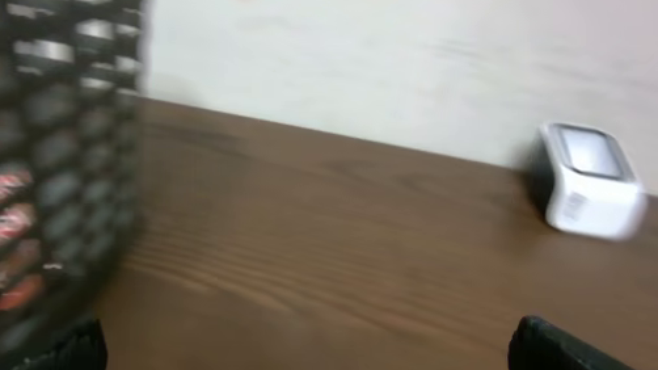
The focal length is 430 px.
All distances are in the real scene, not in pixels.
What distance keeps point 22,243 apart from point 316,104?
1.499ft

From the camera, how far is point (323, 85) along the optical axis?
59.5 cm

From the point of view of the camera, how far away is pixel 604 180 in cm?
46.5

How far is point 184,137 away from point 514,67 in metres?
0.430

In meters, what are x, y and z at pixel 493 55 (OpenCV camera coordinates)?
(0.207, -0.163, 0.549)

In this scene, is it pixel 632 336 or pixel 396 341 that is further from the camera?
pixel 632 336

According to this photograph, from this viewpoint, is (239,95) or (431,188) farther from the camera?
(239,95)

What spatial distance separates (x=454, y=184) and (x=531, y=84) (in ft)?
0.543

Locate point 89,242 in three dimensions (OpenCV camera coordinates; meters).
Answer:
(-0.153, 0.036, 0.263)

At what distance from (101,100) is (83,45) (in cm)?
3.9

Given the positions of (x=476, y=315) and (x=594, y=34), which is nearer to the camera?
(x=476, y=315)

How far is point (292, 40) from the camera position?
0.571m

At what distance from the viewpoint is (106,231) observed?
11.28 inches

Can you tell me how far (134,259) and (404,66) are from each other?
0.408 meters

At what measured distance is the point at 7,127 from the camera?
162 mm

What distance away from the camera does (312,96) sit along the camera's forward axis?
23.75 inches

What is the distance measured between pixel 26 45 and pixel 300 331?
0.237m

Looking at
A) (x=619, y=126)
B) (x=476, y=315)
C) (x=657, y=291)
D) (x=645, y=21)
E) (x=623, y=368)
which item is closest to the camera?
(x=623, y=368)

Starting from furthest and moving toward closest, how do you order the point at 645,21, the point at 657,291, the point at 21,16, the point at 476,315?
the point at 645,21 → the point at 657,291 → the point at 476,315 → the point at 21,16

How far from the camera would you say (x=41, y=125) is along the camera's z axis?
183 mm

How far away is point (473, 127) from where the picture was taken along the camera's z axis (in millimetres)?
595

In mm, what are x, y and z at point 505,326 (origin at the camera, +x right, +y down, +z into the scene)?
(139, 112, 343)

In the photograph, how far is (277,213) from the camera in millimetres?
426
